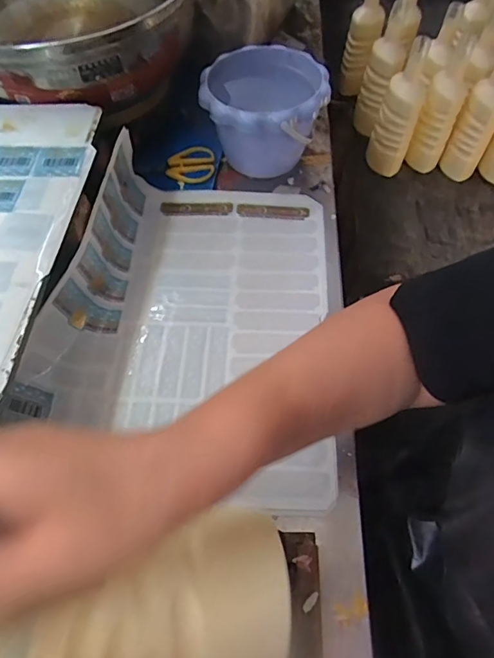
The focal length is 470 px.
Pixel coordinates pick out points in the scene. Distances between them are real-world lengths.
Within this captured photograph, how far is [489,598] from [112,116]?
0.570 m

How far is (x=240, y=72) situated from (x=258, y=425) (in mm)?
561

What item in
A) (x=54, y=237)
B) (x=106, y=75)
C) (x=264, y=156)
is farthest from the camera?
(x=264, y=156)

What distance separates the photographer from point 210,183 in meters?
0.633

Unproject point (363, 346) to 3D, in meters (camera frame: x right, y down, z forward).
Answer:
(0.078, 0.012, 0.313)

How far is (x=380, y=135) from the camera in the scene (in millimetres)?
958

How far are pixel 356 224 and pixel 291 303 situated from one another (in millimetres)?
455

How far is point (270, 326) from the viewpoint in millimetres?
509

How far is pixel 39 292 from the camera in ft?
1.275

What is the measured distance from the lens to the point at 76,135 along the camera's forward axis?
485 mm

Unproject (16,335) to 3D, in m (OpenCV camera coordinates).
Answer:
(-0.182, 0.005, 0.368)

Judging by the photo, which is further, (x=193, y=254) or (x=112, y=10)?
(x=112, y=10)

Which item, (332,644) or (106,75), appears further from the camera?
(106,75)

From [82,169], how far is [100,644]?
39.8cm

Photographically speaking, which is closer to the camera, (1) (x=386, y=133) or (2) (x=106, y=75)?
(2) (x=106, y=75)

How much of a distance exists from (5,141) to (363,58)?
0.964 meters

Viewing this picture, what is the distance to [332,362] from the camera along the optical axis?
30.1cm

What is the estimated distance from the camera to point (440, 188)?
3.305 ft

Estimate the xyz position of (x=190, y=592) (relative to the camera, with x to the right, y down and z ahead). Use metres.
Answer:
(-0.032, 0.151, 0.267)

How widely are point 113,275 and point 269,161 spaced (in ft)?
0.809

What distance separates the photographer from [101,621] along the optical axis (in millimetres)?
247

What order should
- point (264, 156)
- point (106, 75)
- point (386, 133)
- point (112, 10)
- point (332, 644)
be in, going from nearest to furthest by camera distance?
point (332, 644) < point (106, 75) < point (264, 156) < point (112, 10) < point (386, 133)

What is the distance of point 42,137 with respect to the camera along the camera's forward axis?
49.1 centimetres
